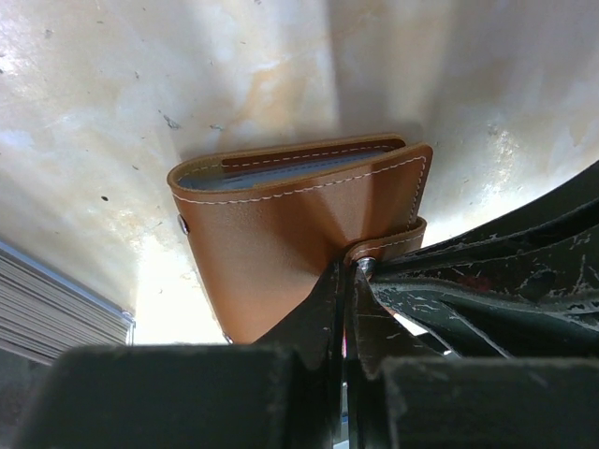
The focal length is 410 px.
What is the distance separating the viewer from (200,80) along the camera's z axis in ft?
0.34

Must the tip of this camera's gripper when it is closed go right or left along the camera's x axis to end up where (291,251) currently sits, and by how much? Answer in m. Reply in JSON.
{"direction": "left", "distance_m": 0.019}

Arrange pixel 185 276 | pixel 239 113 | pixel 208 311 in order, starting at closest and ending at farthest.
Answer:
pixel 239 113 < pixel 185 276 < pixel 208 311

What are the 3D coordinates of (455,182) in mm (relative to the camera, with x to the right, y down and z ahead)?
(60, -16, 151)

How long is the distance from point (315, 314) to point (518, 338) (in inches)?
2.39

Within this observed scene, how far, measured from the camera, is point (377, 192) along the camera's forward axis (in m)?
0.13

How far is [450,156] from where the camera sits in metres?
0.14

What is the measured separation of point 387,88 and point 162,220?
0.08 m

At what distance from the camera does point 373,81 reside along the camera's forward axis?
0.11 m

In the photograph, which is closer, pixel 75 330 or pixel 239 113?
pixel 239 113

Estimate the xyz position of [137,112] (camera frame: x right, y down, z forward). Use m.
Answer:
(-0.041, -0.029, 0.108)

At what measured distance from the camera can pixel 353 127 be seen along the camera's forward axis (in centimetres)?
12.4

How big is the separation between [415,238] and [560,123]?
0.225 feet

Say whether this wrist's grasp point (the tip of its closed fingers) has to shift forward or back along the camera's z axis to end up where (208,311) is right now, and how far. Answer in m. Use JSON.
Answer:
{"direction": "forward", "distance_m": 0.031}

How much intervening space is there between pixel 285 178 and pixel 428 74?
0.169 feet

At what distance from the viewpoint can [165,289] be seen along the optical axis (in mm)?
161

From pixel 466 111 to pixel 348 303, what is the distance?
0.07 metres

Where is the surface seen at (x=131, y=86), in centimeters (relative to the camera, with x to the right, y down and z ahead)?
(-4.0, -3.4, 10.3)

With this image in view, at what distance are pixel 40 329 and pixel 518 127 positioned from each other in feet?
0.55

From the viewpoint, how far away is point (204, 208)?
118mm

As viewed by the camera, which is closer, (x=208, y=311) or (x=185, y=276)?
(x=185, y=276)

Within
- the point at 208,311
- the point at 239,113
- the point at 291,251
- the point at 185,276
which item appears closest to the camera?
the point at 239,113

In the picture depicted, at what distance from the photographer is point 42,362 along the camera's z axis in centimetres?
12.2

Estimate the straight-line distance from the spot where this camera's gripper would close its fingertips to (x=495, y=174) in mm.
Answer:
73

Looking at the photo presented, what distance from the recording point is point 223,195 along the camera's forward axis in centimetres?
11.6

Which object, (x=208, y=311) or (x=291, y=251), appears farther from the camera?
(x=208, y=311)

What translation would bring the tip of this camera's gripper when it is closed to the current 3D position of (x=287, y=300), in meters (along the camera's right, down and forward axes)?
(-0.020, 0.010, 0.008)
